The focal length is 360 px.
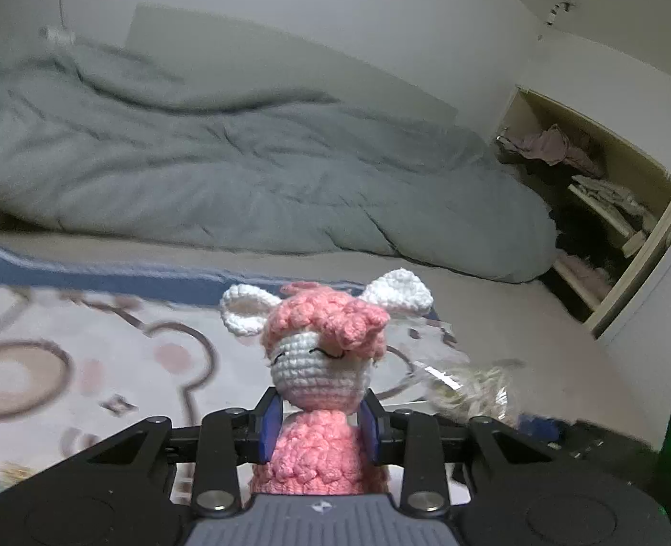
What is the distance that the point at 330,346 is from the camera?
12.4 cm

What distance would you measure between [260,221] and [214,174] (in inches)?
5.08

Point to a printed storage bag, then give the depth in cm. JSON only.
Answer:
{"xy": [82, 361], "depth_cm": 32.6}

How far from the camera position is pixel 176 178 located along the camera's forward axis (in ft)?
1.897

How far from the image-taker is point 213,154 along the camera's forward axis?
2.246 ft

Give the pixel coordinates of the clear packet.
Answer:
(456,380)

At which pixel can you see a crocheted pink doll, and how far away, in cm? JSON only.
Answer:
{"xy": [319, 380], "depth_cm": 12.1}

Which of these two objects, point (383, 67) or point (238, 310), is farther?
point (383, 67)

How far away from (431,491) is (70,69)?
90.7cm

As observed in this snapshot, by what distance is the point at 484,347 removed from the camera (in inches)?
26.89

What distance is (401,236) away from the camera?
80.9 centimetres

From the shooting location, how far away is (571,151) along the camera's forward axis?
113.5 centimetres

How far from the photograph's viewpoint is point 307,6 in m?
0.853

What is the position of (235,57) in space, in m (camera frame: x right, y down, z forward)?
(-0.277, -0.635, 0.871)

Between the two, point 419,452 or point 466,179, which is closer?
point 419,452

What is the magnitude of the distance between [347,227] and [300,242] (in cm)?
11.1

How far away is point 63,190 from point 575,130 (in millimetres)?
1659

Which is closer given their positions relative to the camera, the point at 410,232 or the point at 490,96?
the point at 410,232

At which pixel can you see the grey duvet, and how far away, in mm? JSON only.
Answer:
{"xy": [226, 169], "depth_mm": 653}

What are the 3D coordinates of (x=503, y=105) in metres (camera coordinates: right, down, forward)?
(0.705, -0.722, 1.270)

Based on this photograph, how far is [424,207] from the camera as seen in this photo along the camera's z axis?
0.869m
